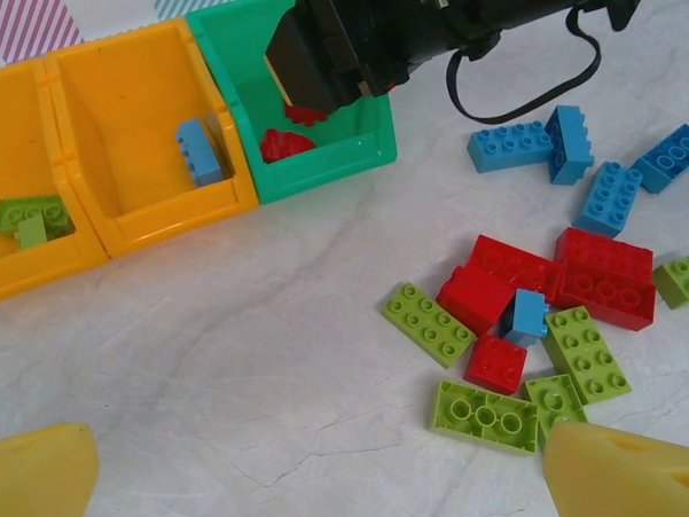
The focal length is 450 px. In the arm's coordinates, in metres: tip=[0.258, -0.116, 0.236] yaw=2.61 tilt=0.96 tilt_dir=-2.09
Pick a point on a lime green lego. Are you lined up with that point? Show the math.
Lime green lego: pixel (491, 418)
Spot straight below the gripper: (322, 500)
Error right in the picture ≈ 0.109 m
Error up in the picture ≈ 0.046 m
Picture right, in the arm's axes = (cos(yaw), sin(yaw)) = (cos(2.61), sin(2.61)) = (-0.862, 0.507)
Picture up, in the arm's axes = (-sin(yaw), cos(yaw)) = (-0.507, -0.862)
Move = error right * picture right + error up * picture up = 0.109 * (-0.862, 0.507) + 0.046 * (-0.507, -0.862) = (-0.117, 0.016) m
Goal = tip + move = (0.258, -0.116) + (-0.117, 0.016) = (0.141, -0.100) m
Length of the move = sqrt((-0.117)^2 + 0.016^2) = 0.118 m
Lined up (within 0.02 m)? 0.118 >= 0.02, so no
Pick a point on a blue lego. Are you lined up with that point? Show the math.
Blue lego: pixel (570, 159)
Spot straight below the gripper: (322, 500)
Error right in the picture ≈ 0.205 m
Error up in the picture ≈ 0.245 m
Picture right, in the arm's axes = (cos(yaw), sin(yaw)) = (cos(2.61), sin(2.61)) = (-0.862, 0.507)
Picture up, in the arm's axes = (-sin(yaw), cos(yaw)) = (-0.507, -0.862)
Move = error right * picture right + error up * picture up = 0.205 * (-0.862, 0.507) + 0.245 * (-0.507, -0.862) = (-0.301, -0.107) m
Goal = tip + move = (0.258, -0.116) + (-0.301, -0.107) = (-0.043, -0.223) m
Length of the move = sqrt((-0.301)^2 + (-0.107)^2) = 0.319 m
Lined up (within 0.02 m)? 0.319 >= 0.02, so no
